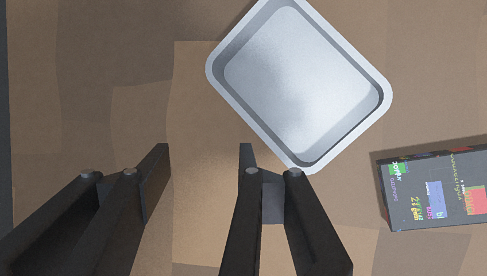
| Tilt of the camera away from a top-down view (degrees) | 16 |
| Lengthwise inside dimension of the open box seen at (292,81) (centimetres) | 9.0 |
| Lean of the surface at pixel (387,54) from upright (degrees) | 90 |
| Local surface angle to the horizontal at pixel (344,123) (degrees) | 0 |
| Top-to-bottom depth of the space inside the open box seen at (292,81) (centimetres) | 2.4 |
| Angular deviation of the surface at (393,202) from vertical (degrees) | 90 |
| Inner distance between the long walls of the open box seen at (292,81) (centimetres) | 6.6 |
